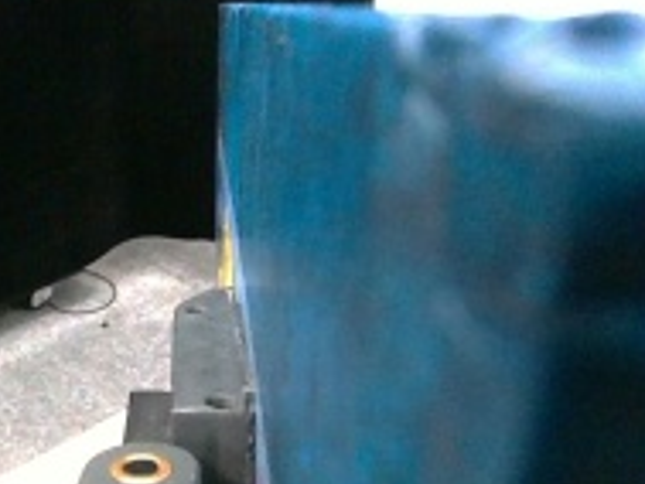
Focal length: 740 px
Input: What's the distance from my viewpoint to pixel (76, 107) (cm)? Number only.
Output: 151
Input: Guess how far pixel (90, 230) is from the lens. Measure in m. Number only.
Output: 1.67
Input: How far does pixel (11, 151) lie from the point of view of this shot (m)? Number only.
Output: 1.42
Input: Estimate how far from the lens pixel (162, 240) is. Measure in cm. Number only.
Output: 208
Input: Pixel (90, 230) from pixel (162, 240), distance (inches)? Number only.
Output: 17
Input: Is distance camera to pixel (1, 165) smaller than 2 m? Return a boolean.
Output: True
